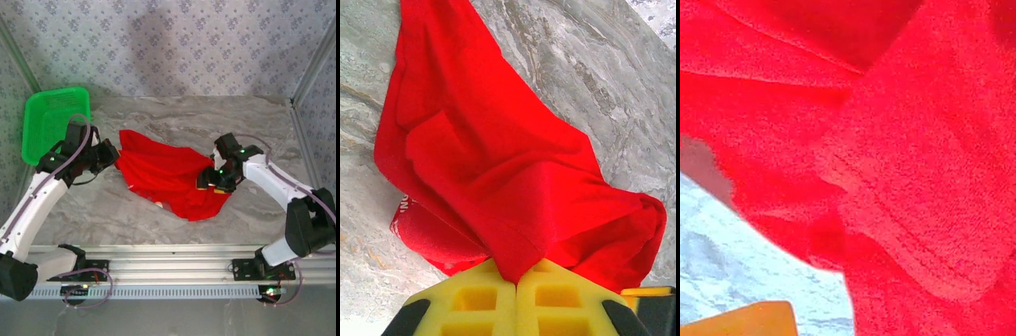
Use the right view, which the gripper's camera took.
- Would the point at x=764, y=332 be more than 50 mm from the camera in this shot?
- Yes.
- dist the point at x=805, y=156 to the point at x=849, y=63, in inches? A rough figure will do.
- 2 in.
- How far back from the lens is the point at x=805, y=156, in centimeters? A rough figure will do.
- 20 cm.
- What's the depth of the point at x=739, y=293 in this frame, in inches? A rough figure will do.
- 11 in.
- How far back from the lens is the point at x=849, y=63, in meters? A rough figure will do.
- 0.16 m.
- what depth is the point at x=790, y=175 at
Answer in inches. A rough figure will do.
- 8 in.
